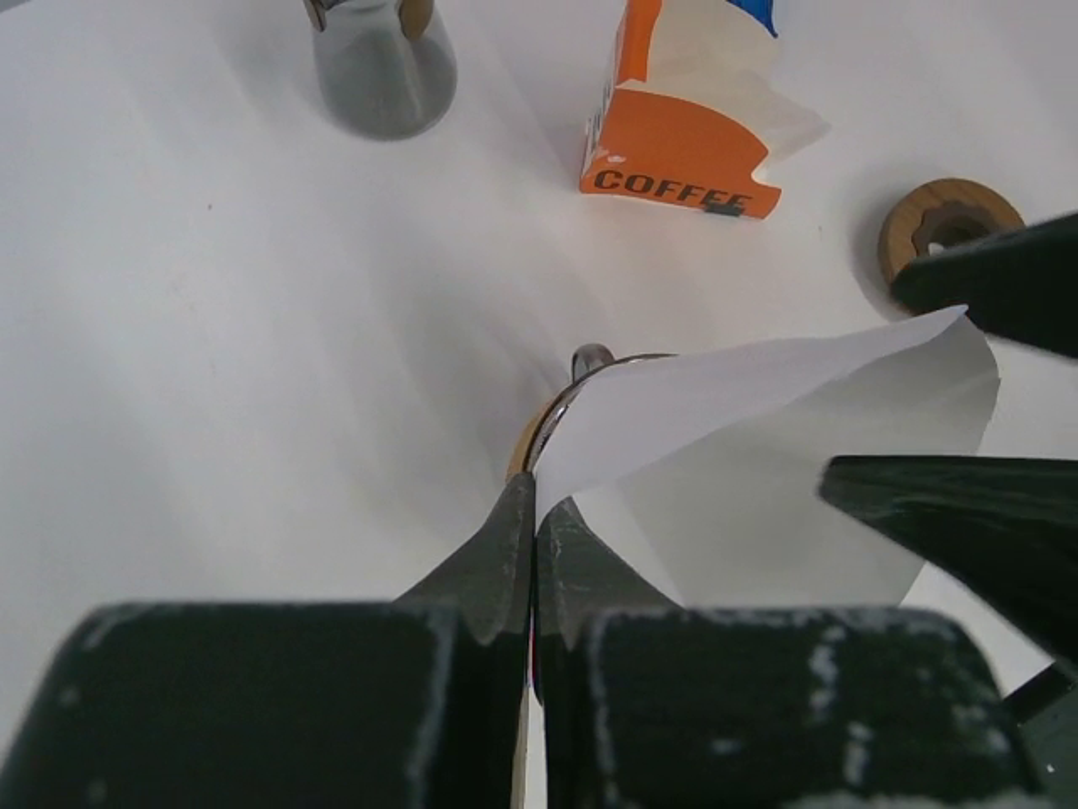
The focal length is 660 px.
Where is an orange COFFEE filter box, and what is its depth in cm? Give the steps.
Location: (691, 118)
Opposite edges: (605, 88), (822, 122)
Size in pixels = √((822 − 605)² + (122 − 88)²) = 220 px
Physical size ≈ 11.4 cm
Depth = focal length × physical size ÷ size in pixels = 660 × 11.4 ÷ 220 = 34.2 cm
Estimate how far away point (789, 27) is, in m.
0.461
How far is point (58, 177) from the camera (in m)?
0.409
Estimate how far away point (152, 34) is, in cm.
42.6
